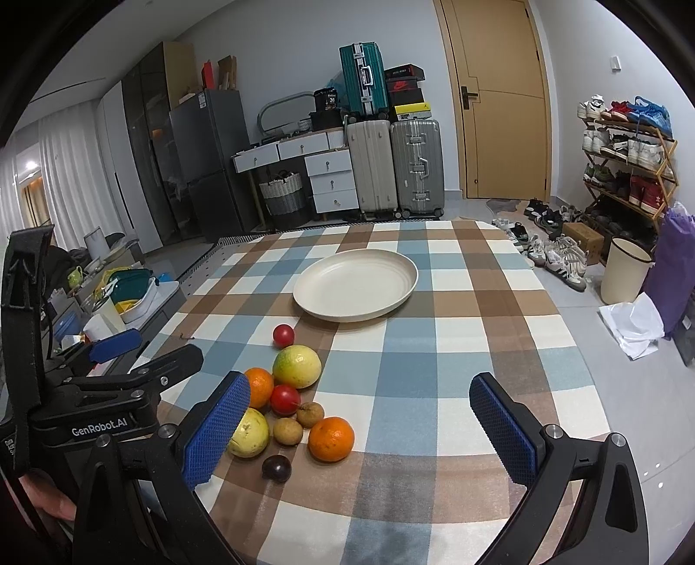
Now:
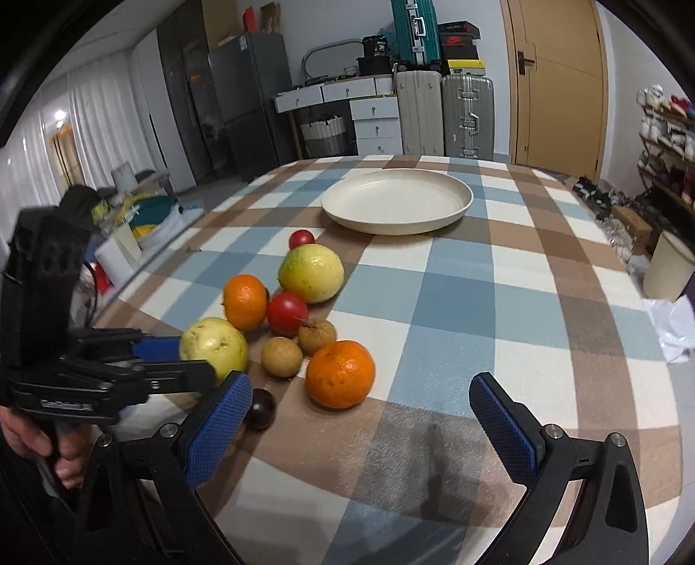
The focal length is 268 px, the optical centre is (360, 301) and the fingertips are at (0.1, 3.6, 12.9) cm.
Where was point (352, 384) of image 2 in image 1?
[341, 445]
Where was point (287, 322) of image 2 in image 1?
[287, 407]
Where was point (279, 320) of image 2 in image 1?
[280, 406]
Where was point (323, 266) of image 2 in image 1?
[305, 364]
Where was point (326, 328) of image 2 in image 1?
[316, 409]
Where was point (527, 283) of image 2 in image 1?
[464, 348]
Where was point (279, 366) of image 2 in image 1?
[288, 439]
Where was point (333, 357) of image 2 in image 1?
[326, 430]
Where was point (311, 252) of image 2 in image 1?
[295, 354]
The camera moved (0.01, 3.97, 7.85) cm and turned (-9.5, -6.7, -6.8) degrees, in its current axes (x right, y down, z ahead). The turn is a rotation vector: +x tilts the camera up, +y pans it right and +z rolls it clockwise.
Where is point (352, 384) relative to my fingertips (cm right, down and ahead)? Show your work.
Same point in image 1: (341, 445)
Lens distortion: too large to triangulate
Depth by eye ≈ 13.7 cm
Right of the camera ≈ -0.4 cm
Down from the camera ≈ 4.4 cm
From the fingertips = (right, down, depth) − fingertips = (-0.4, 4.4, 13.7) − (0.1, 3.6, 12.9) = (-0.5, 0.8, 0.8) cm
Between the fingers? maybe
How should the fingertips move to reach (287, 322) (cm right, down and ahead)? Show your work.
Same point in image 1: (287, 407)
Lens distortion: too large to triangulate
Depth by eye ≈ 18.7 cm
Right of the camera = (x − centre x) × depth / focal length = (287 − 360) × 18.7 / 268 = -5.1 cm
Down from the camera = (y − centre y) × depth / focal length = (322 − 301) × 18.7 / 268 = 1.5 cm
From the fingertips = (right, down, depth) − fingertips = (-5.1, 1.5, 18.7) − (0.1, 3.6, 12.9) = (-5.2, -2.1, 5.8) cm
Between the fingers? no
